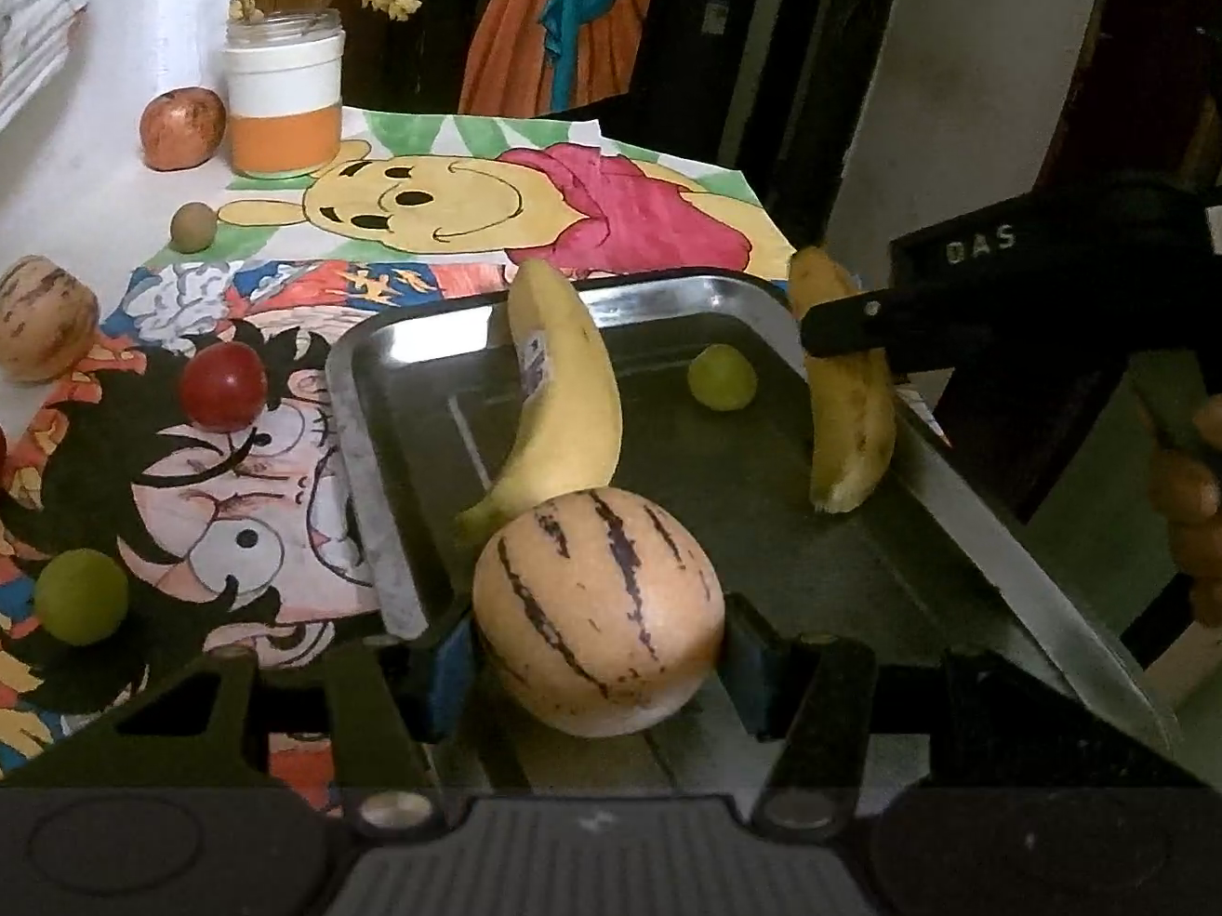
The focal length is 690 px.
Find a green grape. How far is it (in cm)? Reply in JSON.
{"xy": [723, 378], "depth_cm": 25.6}
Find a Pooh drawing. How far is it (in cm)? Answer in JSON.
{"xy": [499, 208], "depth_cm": 40.6}
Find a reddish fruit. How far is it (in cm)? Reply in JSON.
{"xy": [183, 129], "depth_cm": 38.2}
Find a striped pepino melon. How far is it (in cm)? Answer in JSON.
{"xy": [597, 610], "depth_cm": 11.6}
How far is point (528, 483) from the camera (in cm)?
19.2
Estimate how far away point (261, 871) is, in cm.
4.7
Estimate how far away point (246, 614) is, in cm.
16.9
